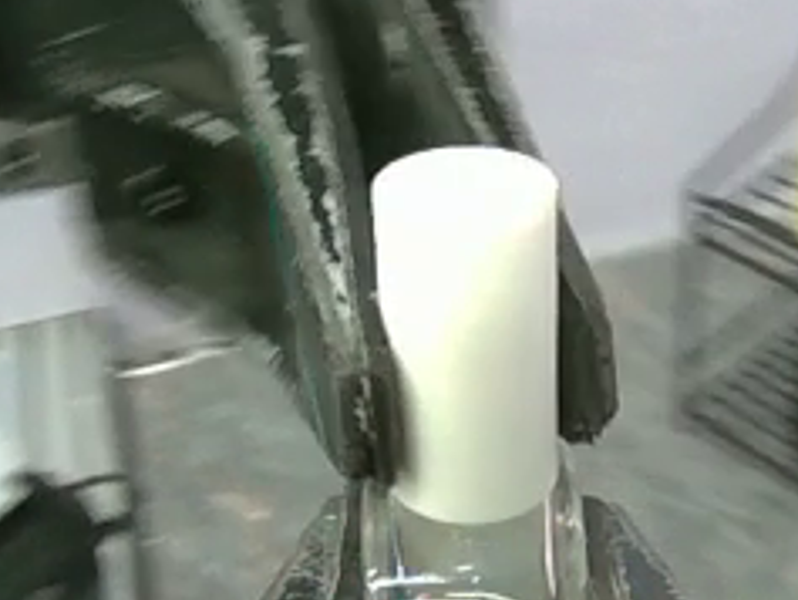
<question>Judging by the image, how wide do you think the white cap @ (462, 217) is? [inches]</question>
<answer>0.6 in</answer>
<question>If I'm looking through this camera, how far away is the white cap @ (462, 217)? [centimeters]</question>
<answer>10.6 cm</answer>
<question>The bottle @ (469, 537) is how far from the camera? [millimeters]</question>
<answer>119 mm</answer>
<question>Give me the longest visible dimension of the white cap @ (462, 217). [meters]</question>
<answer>0.034 m</answer>
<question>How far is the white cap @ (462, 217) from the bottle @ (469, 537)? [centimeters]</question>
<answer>3.0 cm</answer>
